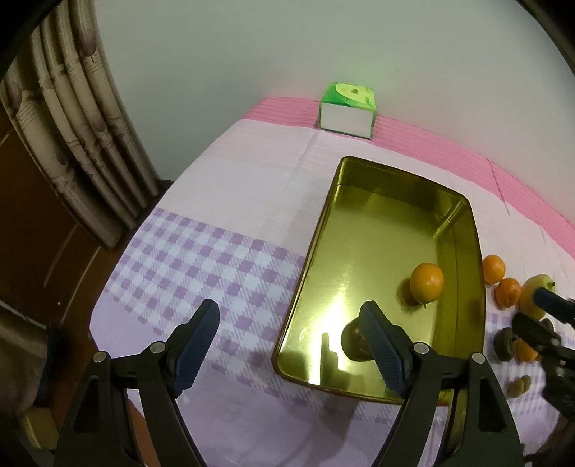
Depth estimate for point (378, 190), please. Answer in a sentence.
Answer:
The z-distance from the camera to point (378, 190) is 25.7 centimeters.
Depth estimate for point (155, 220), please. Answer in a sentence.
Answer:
The z-distance from the camera to point (155, 220) is 25.2 centimeters.
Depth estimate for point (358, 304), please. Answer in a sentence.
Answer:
The z-distance from the camera to point (358, 304) is 19.3 centimeters.
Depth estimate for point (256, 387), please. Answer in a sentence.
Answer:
The z-distance from the camera to point (256, 387) is 15.6 centimeters.
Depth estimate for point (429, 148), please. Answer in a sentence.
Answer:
The z-distance from the camera to point (429, 148) is 33.1 centimeters.
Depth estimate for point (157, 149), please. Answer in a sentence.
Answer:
The z-distance from the camera to point (157, 149) is 75.3 centimeters.
